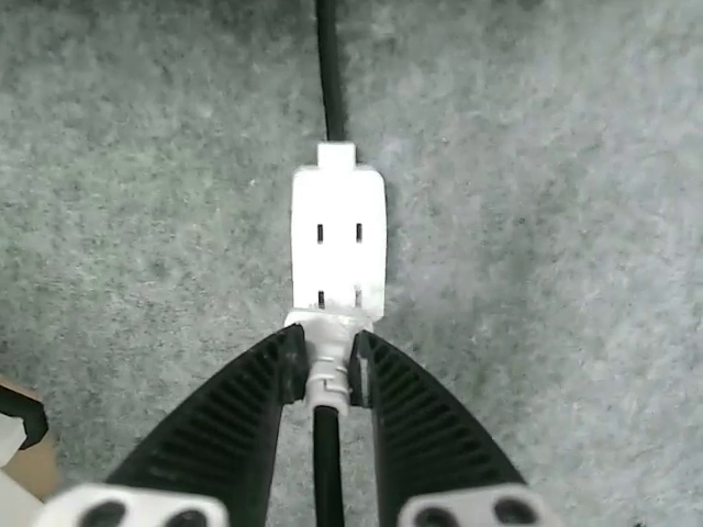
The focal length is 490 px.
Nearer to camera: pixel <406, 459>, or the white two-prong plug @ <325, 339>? pixel <406, 459>
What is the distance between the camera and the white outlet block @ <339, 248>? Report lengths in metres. ~0.152 metres
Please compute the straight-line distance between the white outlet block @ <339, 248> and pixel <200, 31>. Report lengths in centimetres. ~7.5 centimetres
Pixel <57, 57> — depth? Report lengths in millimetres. ~144 millimetres
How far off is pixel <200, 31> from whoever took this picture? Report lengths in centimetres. ~14.5 centimetres
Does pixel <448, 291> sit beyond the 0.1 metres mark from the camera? yep
